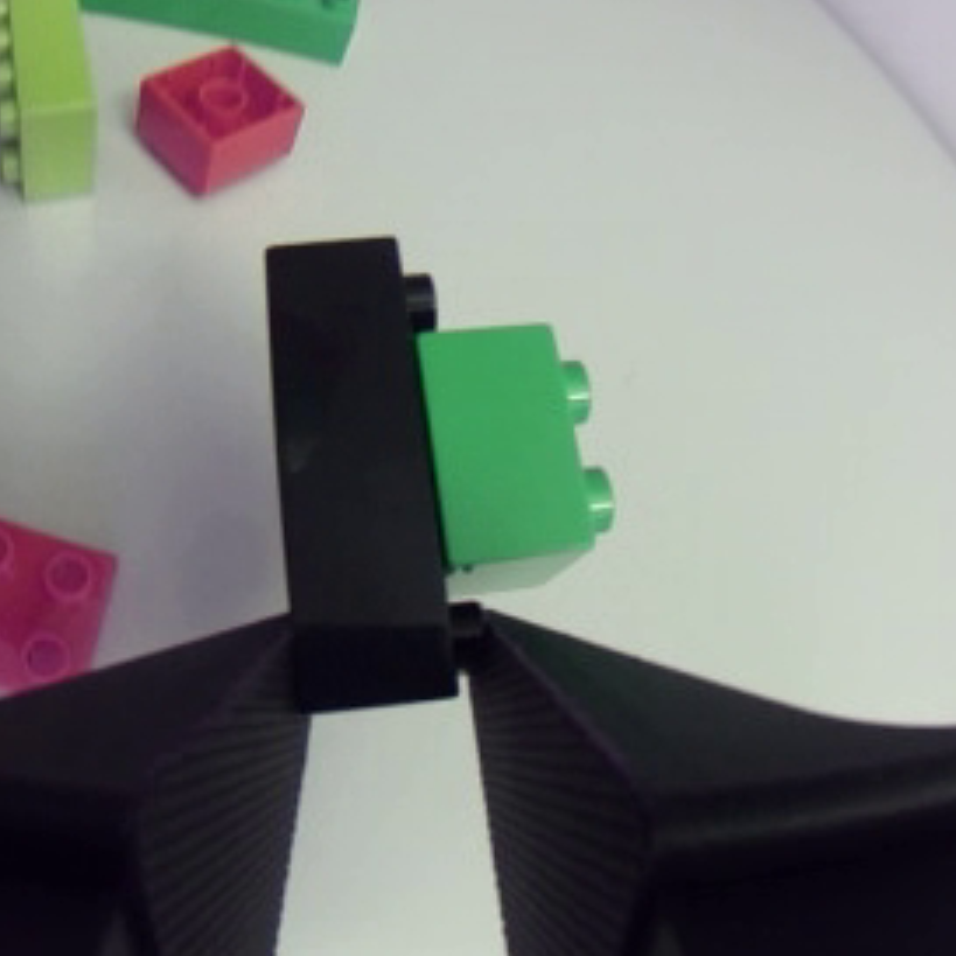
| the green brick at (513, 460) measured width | 2.2 cm |
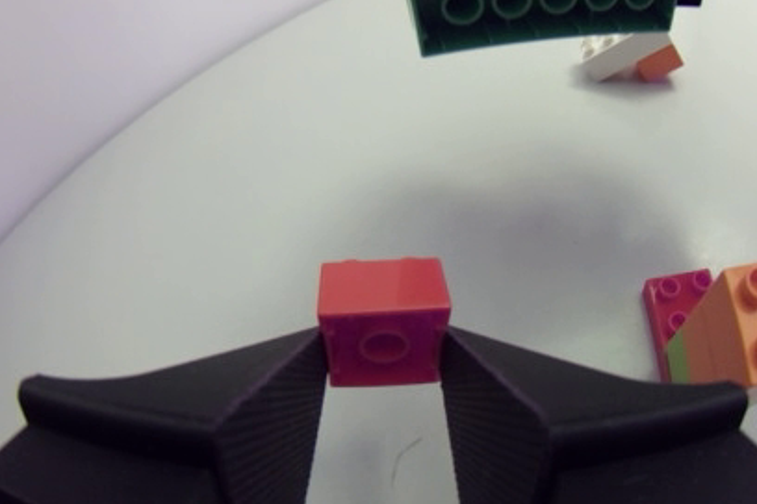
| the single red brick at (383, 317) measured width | 3.2 cm |
